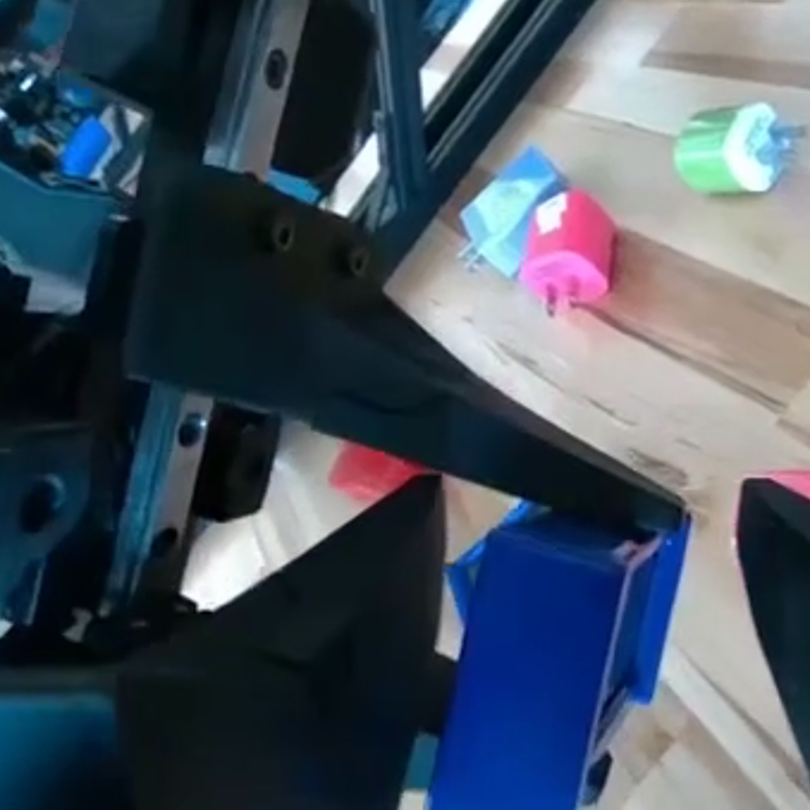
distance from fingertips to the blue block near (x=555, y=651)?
23 millimetres.
